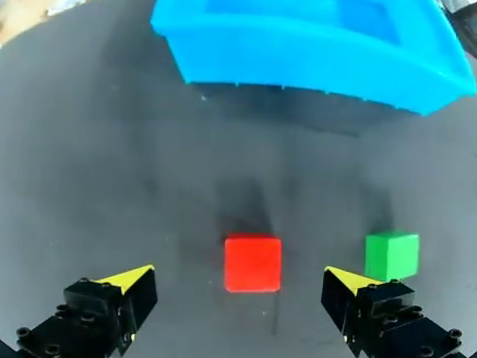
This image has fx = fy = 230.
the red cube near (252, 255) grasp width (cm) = 3
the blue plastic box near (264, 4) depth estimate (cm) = 17
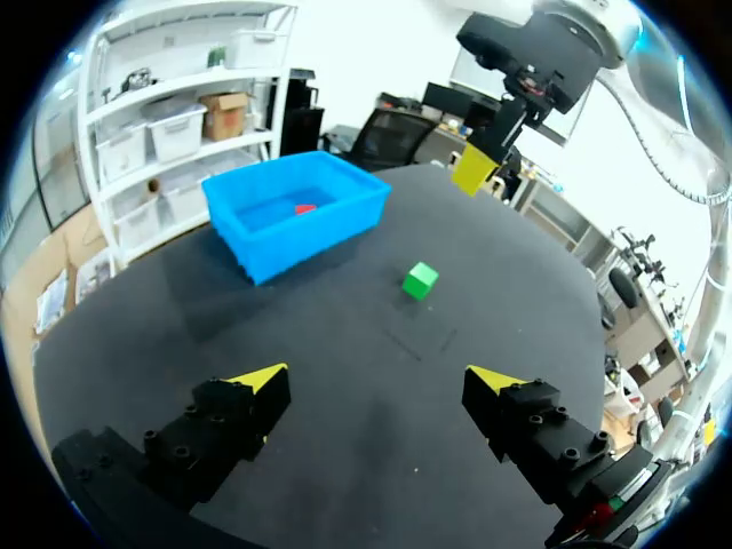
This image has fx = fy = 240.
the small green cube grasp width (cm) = 3
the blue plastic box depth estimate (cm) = 34
